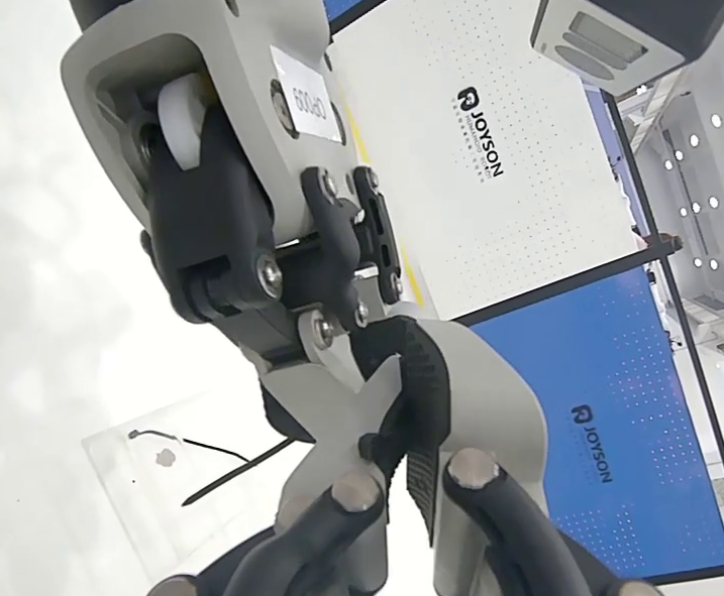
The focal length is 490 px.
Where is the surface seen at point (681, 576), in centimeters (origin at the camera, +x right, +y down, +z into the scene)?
(132.4, 118.0, 181.1)

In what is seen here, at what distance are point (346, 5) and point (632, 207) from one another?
1310mm

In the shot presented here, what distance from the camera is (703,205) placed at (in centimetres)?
704.5

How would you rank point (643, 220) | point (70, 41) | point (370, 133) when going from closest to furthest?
1. point (70, 41)
2. point (643, 220)
3. point (370, 133)

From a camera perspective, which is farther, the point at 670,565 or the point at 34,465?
the point at 670,565

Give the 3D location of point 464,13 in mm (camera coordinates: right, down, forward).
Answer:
(362, -1006, 1760)

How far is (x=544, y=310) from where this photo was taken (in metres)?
1.793

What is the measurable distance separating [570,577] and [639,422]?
202.4cm

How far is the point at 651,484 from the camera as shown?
177.3 centimetres

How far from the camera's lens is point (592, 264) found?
5.590 feet

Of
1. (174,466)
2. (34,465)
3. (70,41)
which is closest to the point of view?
(34,465)

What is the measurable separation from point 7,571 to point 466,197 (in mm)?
1779

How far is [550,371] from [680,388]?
48.0cm

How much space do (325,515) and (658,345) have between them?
1.930m

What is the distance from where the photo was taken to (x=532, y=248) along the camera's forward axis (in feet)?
5.831

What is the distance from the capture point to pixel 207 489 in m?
0.315

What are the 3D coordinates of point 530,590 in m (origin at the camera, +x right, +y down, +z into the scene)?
(0.024, 0.042, 0.065)

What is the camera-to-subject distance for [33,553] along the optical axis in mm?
234

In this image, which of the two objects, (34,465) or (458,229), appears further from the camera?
(458,229)

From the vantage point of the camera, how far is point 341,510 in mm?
81

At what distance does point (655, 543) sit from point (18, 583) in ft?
7.454

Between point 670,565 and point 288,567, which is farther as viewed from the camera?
point 670,565

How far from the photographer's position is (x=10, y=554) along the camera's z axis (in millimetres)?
226
